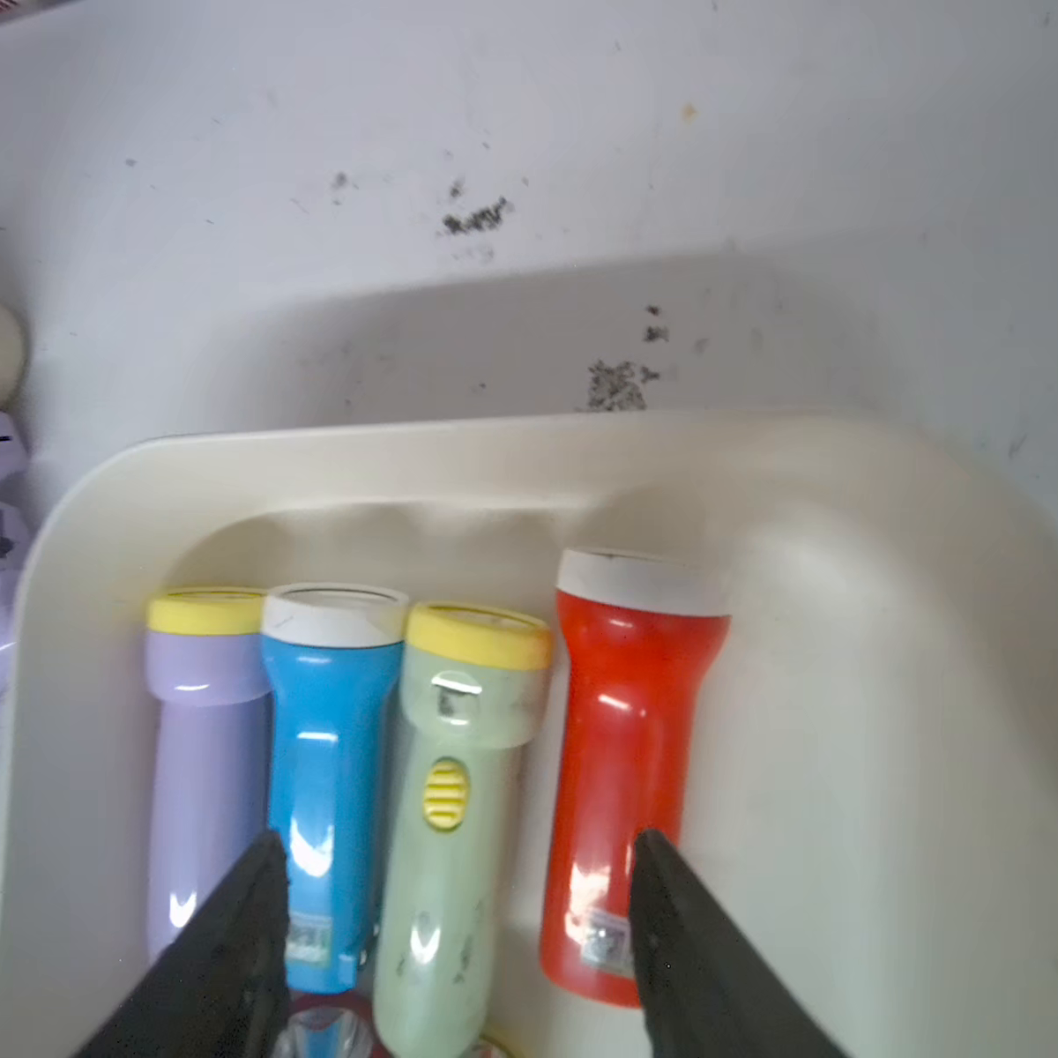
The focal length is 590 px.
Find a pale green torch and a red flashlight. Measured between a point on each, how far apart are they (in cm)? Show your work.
Pale green torch: pixel (479, 651), depth ~ 16.4 cm
Red flashlight: pixel (644, 614), depth ~ 15.3 cm
Gap in the image plane ~ 4.4 cm
Depth gap = 16.4 - 15.3 = 1.1 cm
Total distance = sqrt(gap in the image plane**2 + depth gap**2) = sqrt(4.4**2 + 1.1**2) = 4.5 cm
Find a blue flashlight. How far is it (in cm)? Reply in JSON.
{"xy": [332, 629], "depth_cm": 17.4}
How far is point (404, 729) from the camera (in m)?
0.19
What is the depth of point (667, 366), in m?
0.20
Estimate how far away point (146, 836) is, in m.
0.20
